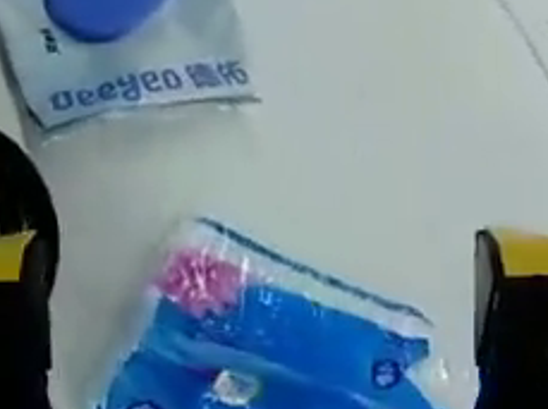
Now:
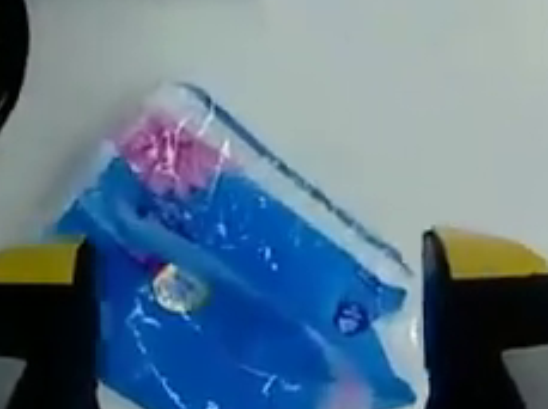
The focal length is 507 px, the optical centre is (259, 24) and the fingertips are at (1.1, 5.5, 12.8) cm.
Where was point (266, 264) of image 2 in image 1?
[303, 349]
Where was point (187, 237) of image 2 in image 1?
[233, 346]
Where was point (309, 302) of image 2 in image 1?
[347, 370]
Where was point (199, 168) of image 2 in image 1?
[228, 286]
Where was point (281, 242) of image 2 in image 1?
[311, 328]
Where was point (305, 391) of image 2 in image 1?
out of view
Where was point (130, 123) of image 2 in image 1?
[162, 263]
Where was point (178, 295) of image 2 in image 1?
[236, 391]
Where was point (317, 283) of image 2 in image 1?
[349, 353]
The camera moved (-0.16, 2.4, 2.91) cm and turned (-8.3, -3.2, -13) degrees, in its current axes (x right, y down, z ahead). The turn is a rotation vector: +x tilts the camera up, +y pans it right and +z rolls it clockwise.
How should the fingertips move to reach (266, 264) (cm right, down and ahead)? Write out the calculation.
Same point in image 1: (303, 349)
Lens distortion: too large to triangulate
Depth: about 15.4 cm
Right of the camera: about 0.3 cm
Down from the camera: about 8.0 cm
Offset = (right, down, depth) - fingertips = (0.3, 8.0, 15.4) - (1.1, 5.5, 12.8) = (-0.8, 2.5, 2.6) cm
Between the fingers? no
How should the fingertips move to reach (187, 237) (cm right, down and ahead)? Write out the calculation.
Same point in image 1: (233, 346)
Lens distortion: too large to triangulate
Depth: about 14.2 cm
Right of the camera: about -2.1 cm
Down from the camera: about 6.5 cm
Offset = (right, down, depth) - fingertips = (-2.1, 6.5, 14.2) - (1.1, 5.5, 12.8) = (-3.2, 1.0, 1.4) cm
Between the fingers? maybe
